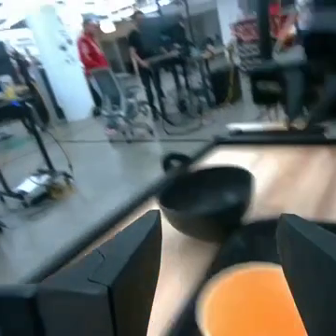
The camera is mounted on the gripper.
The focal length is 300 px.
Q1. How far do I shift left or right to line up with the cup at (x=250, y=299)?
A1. From here, 4.2 centimeters right.

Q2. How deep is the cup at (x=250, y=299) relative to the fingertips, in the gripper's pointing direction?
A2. I'd say 11.8 centimeters.

